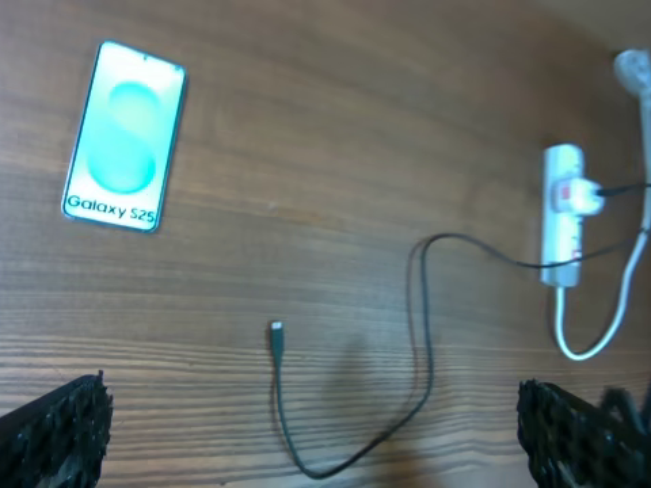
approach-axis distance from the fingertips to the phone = 28 cm
